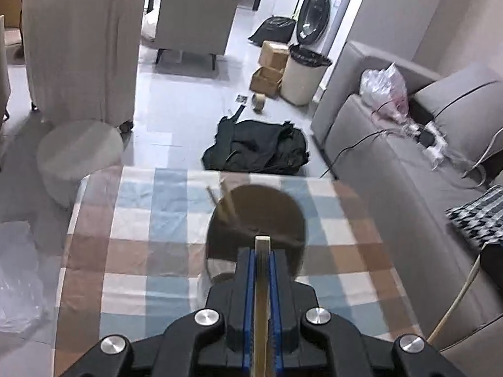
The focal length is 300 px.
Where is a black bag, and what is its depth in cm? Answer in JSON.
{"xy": [248, 145], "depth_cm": 114.7}
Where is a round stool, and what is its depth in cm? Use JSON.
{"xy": [79, 148], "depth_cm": 75.4}
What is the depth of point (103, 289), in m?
0.366
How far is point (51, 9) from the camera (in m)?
0.620
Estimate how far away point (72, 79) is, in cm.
74.9
